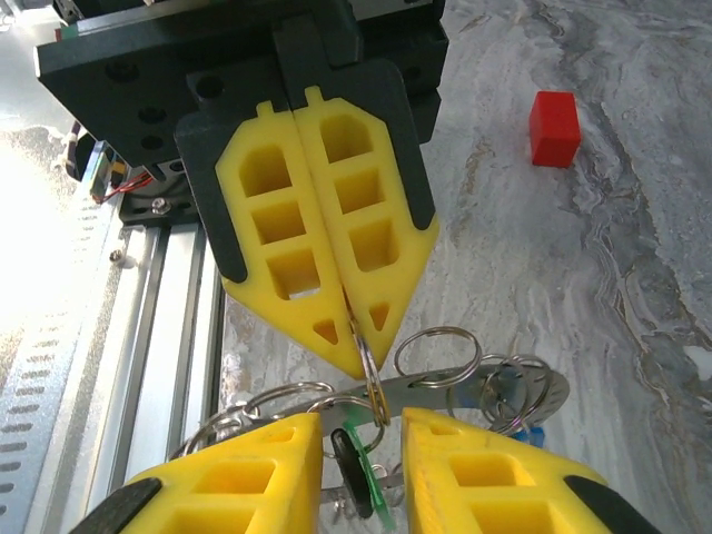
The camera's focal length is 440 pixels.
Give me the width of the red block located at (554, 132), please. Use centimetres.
3.8

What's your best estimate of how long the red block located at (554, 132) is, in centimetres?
6.3

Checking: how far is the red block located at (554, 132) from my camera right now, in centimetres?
33.3

